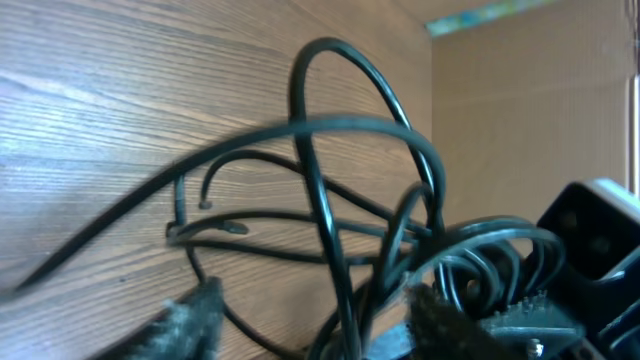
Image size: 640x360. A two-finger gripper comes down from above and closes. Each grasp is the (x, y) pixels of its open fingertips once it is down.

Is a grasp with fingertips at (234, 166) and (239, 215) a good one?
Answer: No

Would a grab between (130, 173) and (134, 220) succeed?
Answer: Yes

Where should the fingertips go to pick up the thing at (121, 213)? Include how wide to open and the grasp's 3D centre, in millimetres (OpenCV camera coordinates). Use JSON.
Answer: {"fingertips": [[121, 183], [146, 207]], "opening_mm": 36, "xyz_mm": [-202, 17, 349]}

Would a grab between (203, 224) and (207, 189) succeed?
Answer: No

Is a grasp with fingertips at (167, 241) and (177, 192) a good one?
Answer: No

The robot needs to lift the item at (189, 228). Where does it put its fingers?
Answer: [[217, 239], [219, 206]]

